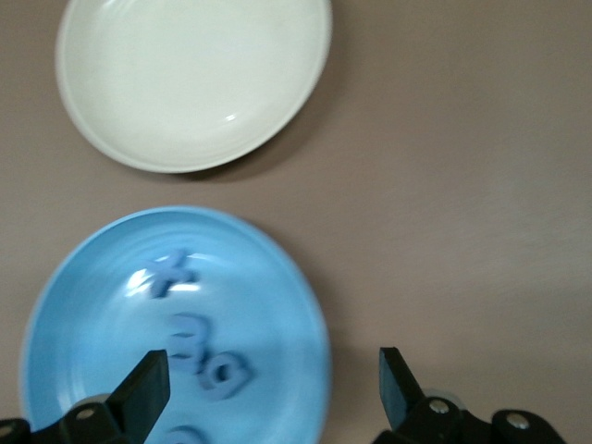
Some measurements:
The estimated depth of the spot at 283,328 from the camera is 22.4 cm.
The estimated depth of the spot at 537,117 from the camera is 23.2 cm.
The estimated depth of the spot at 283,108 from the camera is 24.7 cm.
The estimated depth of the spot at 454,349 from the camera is 22.0 cm.
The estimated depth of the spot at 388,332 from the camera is 22.7 cm.
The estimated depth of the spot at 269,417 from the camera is 21.9 cm.
